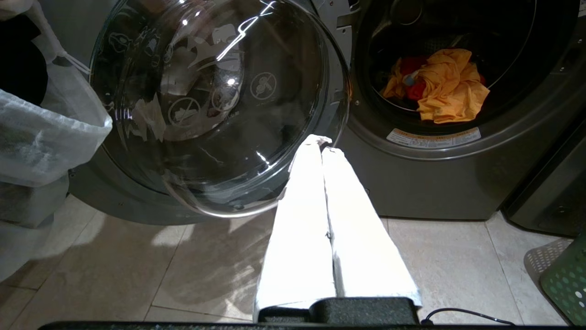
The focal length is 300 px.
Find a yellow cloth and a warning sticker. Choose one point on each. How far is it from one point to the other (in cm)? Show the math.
Yellow cloth: pixel (454, 94), depth ≈ 80.9 cm
Warning sticker: pixel (405, 139), depth ≈ 81.8 cm
Gap in the image plane ≈ 17.7 cm
Depth gap = 81.8 - 80.9 = 0.9 cm
Distance = √(gap in the image plane² + depth gap²) = √(17.7² + 0.9²) = 17.7 cm
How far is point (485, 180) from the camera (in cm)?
86.6
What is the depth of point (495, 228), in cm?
99.7
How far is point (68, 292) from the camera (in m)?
0.842
